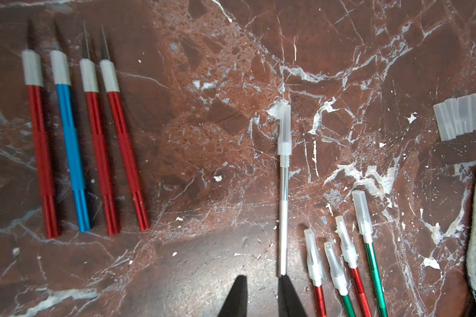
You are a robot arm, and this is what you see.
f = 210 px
To spot the blue handle near the end of an edge-to-edge sweep of the photo, should the sweep begin at the left or right edge?
Answer:
right
In a left-right flipped copy of this picture, which side would the blue handle be on relative to the translucent protective cap @ (313, 262), left or right?
Answer:
right
